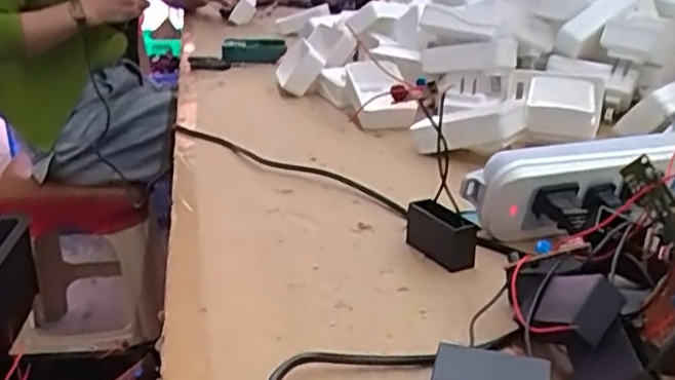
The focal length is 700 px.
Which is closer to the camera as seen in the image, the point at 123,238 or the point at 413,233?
the point at 413,233

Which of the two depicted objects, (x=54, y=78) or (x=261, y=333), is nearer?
(x=261, y=333)

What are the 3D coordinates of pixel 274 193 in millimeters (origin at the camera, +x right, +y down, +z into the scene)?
(-48, 3, 533)

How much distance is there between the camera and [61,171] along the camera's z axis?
134.7 cm

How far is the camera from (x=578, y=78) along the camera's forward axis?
67.7cm

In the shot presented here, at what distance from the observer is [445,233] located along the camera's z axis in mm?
417

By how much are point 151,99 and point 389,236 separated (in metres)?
1.08

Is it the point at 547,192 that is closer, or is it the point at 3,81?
the point at 547,192

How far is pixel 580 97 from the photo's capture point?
69.5cm

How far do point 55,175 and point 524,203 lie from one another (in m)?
1.13

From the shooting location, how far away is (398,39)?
848mm

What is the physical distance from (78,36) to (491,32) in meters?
0.81

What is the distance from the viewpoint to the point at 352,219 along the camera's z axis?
0.49 metres

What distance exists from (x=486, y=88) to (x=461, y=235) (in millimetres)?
348

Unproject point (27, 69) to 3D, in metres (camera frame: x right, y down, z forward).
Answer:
(-0.550, -0.214, 1.239)

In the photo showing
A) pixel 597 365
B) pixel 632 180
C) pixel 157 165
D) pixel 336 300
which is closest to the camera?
pixel 597 365

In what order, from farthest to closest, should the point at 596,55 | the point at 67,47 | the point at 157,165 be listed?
the point at 157,165, the point at 67,47, the point at 596,55

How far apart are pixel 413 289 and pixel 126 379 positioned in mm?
327

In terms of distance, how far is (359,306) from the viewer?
375 mm

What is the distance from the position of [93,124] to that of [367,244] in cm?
102.0

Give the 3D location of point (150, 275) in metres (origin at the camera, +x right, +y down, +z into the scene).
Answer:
(-0.388, 0.177, 1.448)

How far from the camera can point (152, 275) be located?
1443mm

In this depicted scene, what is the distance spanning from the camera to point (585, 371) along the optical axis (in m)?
0.31
